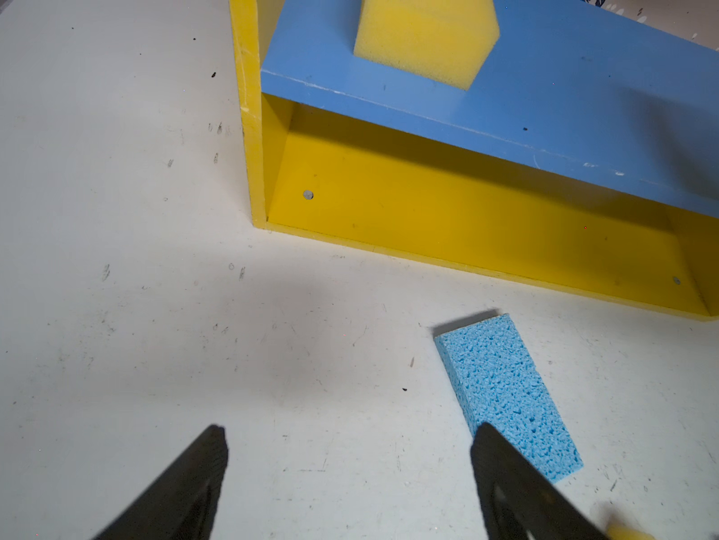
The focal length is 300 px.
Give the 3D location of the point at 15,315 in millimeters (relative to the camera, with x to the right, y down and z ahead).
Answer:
(-237, 29, 199)

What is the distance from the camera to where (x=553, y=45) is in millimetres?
230

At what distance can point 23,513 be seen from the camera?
0.166 meters

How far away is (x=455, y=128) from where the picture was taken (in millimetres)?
167

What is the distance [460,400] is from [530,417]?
55mm

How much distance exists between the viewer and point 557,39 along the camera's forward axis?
0.235m

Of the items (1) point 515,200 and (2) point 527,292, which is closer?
(2) point 527,292

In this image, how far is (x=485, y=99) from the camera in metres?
0.182

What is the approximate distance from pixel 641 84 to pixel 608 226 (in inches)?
6.91

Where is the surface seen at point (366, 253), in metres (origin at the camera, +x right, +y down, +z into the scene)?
(0.006, -0.015, 0.287)

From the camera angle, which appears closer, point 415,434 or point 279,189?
point 415,434

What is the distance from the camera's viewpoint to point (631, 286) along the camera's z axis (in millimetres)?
341

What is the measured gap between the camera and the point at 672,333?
34.5cm

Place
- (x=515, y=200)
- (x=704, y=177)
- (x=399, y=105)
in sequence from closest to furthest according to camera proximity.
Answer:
(x=399, y=105), (x=704, y=177), (x=515, y=200)

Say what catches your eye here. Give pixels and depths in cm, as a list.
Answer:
- light blue sponge (508, 393): 25.2 cm

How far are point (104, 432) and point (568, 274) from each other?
16.31 inches

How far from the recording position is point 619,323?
331 millimetres

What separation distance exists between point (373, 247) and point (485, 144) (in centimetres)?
13.2
